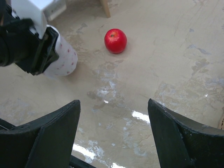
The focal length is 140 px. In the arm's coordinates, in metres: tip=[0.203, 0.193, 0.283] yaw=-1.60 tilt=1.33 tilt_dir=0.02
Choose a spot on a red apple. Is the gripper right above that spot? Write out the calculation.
Red apple: pixel (115, 40)
Spot straight below the gripper: (131, 133)
Gap right in the picture ≈ -0.032 m
Gap up in the picture ≈ 0.270 m
Picture right, in the arm's axes = (cos(yaw), sin(yaw)) = (cos(-1.60), sin(-1.60)) = (-0.029, -1.000)
Picture up, in the arm's axes = (-sin(yaw), cos(yaw)) = (1.000, -0.029)
Move = gap right * picture right + gap up * picture up = -0.032 * (-0.029, -1.000) + 0.270 * (1.000, -0.029) = (0.271, 0.024) m
Goal = tip + move = (0.203, 0.193) + (0.271, 0.024) = (0.474, 0.217) m
Distance to move = sqrt(0.271^2 + 0.024^2) = 0.272 m
Lined up (within 0.02 m)? 0.272 >= 0.02, so no
